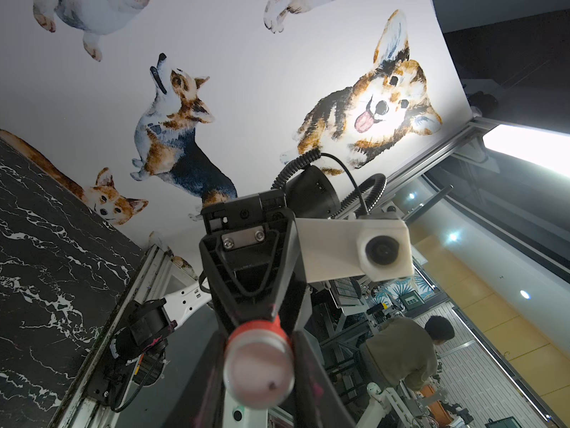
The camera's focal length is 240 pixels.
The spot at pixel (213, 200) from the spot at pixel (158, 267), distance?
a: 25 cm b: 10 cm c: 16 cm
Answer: a: 25 cm
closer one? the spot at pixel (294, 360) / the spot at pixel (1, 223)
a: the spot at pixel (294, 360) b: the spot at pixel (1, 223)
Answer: a: the spot at pixel (294, 360)
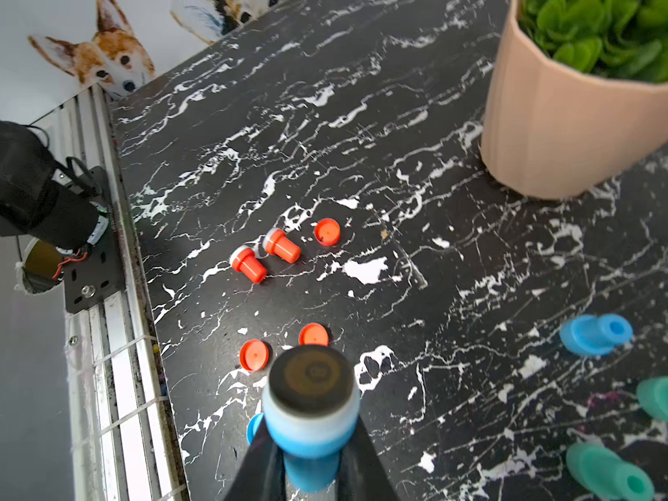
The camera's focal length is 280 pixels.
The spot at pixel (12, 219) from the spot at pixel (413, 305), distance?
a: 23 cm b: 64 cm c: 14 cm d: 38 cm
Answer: d: 38 cm
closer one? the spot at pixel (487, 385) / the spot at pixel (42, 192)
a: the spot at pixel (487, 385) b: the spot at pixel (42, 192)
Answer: a: the spot at pixel (487, 385)
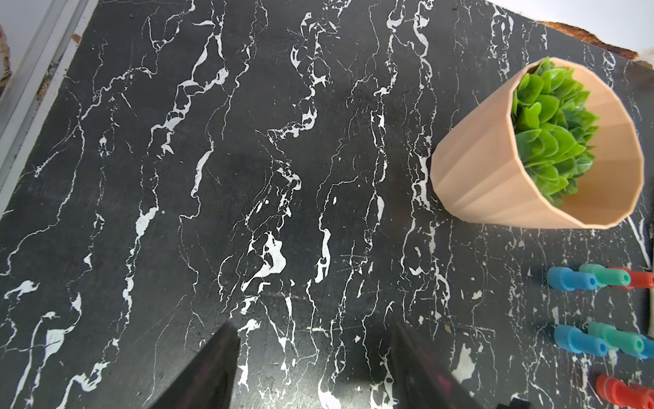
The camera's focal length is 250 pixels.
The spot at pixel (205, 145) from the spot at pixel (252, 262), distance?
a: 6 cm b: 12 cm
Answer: b: 12 cm
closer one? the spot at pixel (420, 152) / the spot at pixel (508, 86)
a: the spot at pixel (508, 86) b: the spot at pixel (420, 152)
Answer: a: the spot at pixel (508, 86)
